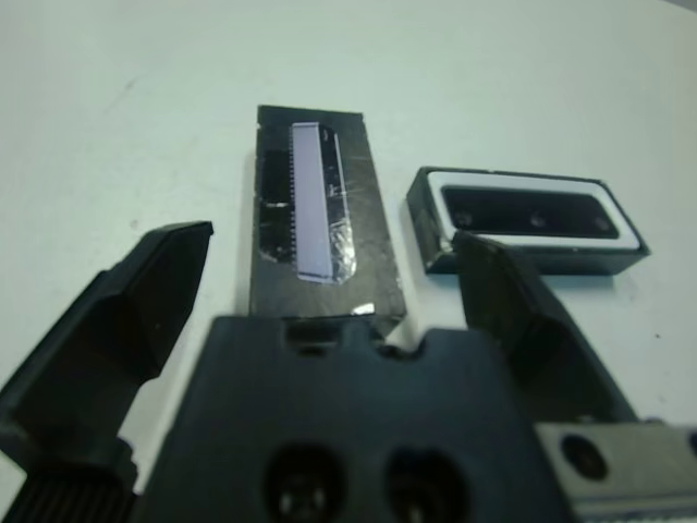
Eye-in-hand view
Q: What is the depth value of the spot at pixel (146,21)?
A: 9.2 in
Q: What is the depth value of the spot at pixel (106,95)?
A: 7.5 in
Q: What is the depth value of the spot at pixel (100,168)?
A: 6.5 in
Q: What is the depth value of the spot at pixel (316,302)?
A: 4.4 in
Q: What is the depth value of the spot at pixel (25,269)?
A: 5.4 in
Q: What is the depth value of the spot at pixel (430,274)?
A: 6.3 in
